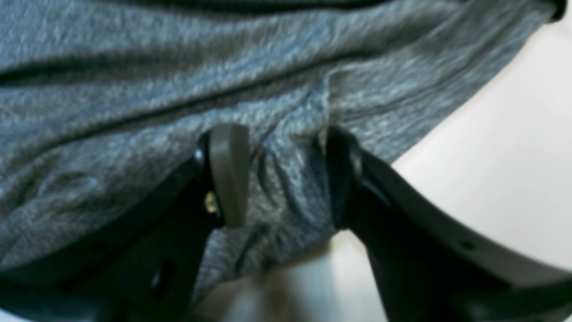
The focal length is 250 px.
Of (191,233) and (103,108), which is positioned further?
(103,108)

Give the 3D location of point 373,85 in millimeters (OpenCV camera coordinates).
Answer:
(42, -37, 118)

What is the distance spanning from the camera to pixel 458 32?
12.0cm

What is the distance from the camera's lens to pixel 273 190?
4.53 inches

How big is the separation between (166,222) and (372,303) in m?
0.11

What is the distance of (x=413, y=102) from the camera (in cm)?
11.7

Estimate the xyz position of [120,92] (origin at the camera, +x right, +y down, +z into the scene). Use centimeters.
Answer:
(-8.2, -3.4, 12.1)

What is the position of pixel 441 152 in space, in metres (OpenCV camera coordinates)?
(0.081, -0.005, 0.127)

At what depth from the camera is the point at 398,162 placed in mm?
119

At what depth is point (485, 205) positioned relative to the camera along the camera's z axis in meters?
0.13

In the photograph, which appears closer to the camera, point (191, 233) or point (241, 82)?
point (191, 233)

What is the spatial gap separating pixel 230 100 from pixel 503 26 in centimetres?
14.3

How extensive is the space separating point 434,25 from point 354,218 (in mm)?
104

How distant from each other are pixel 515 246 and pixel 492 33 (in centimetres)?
11.0

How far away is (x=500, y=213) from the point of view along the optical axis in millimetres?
126

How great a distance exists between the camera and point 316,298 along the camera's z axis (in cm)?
12.4

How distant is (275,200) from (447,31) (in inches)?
4.63

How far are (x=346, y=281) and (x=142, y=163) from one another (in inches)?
4.53

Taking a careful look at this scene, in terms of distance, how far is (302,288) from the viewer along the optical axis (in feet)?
0.41

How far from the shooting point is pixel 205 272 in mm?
110

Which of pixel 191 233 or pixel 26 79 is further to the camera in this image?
pixel 26 79
